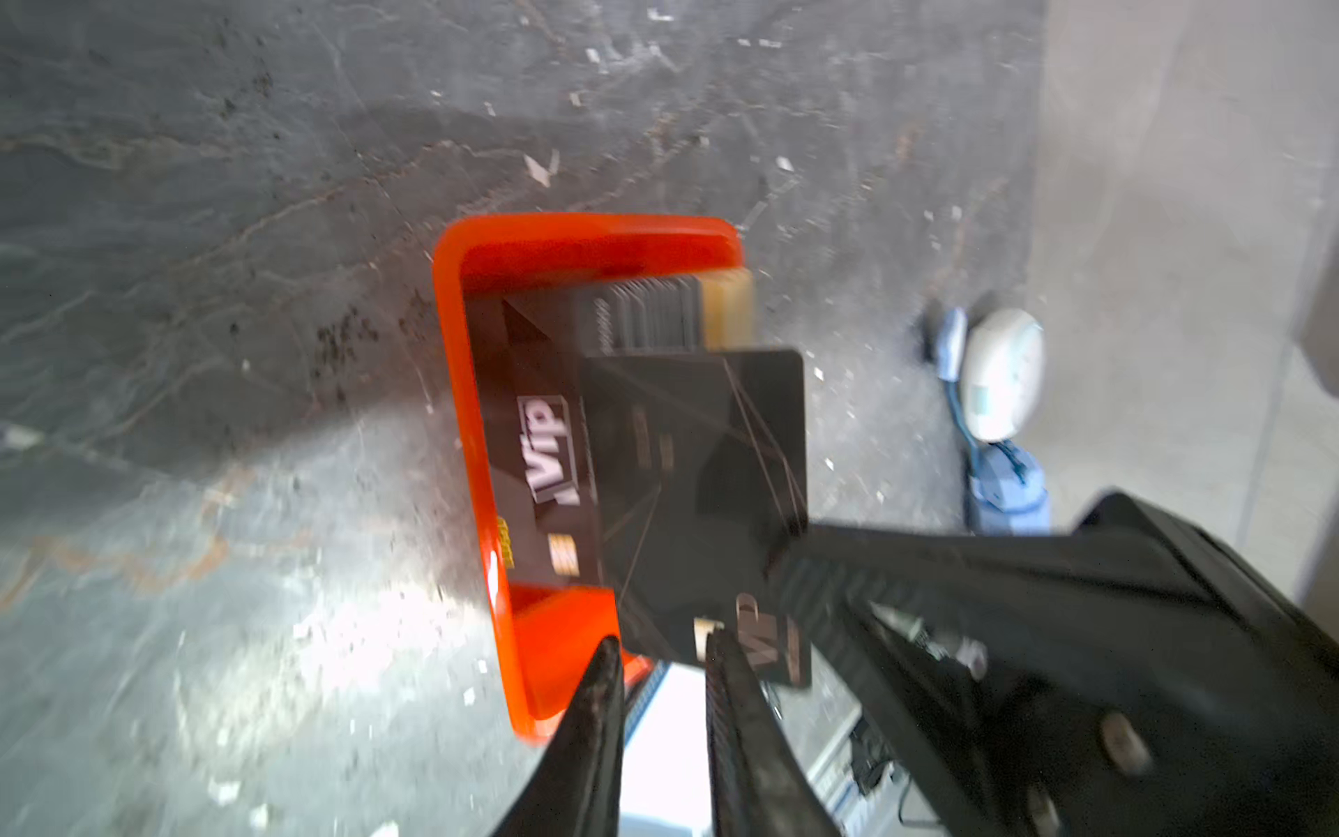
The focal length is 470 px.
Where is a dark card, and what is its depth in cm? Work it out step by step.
Pixel: (694, 423)
Edges: (691, 354), (701, 660)
Span in the image = sqrt((701 - 691)^2 + (660 - 354)^2) = 306 px
Physical span: about 7.7 cm
Depth = focal length * physical span / span in the image = 470 * 7.7 / 306 = 11.8 cm
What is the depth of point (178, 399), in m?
0.106
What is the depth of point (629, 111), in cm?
16.7
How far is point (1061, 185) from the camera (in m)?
0.478
